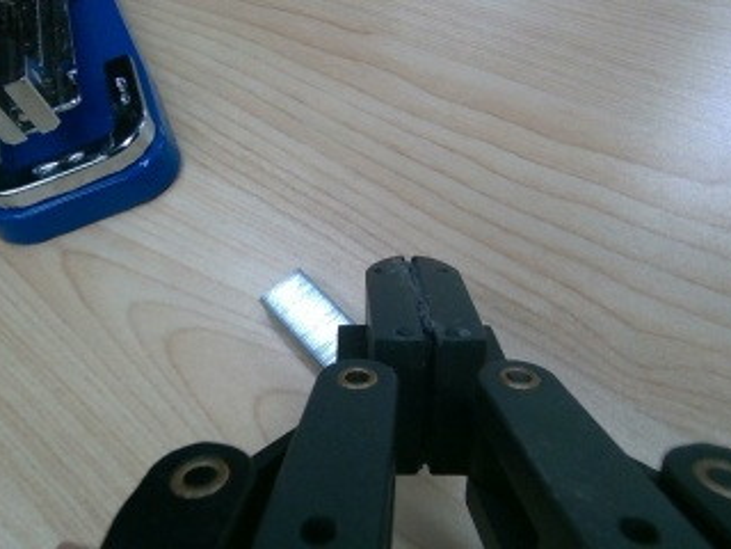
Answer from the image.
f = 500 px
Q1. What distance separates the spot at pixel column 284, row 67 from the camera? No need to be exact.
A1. Roughly 0.18 m from the viewpoint.

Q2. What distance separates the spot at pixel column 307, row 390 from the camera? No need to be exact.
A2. Roughly 0.12 m from the viewpoint.

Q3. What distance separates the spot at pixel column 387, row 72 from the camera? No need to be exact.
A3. Roughly 0.17 m from the viewpoint.

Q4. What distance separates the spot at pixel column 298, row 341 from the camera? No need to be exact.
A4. Roughly 0.12 m from the viewpoint.

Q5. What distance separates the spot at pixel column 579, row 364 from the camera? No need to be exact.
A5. Roughly 0.11 m from the viewpoint.

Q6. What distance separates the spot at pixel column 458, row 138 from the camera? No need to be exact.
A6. Roughly 0.15 m from the viewpoint.

